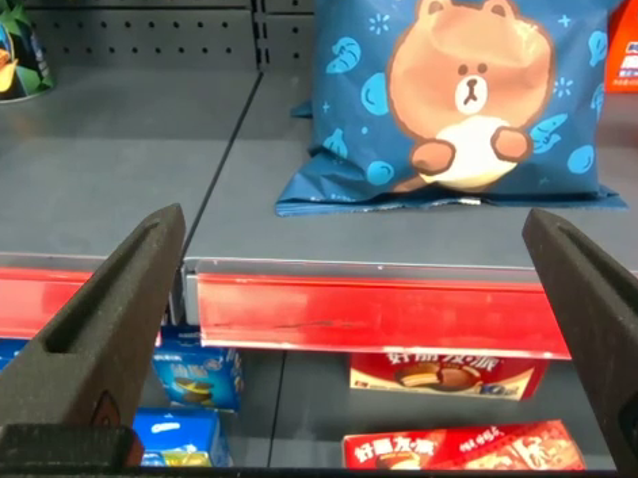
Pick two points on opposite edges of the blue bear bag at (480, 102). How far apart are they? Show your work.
Physical size: about 16.0 cm
Edges: (312, 102), (603, 102)
Size in pixels = 603 - 312 = 291 px
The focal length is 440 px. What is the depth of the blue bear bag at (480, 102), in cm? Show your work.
Distance = focal length * physical size / size in pixels = 440 * 16.0 / 291 = 24.2 cm
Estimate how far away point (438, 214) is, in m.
0.263
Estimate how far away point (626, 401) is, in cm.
8.0
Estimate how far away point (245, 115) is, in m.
0.375
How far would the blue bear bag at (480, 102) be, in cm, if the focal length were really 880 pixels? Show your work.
Distance = focal length * physical size / size in pixels = 880 * 16.0 / 291 = 48.4 cm
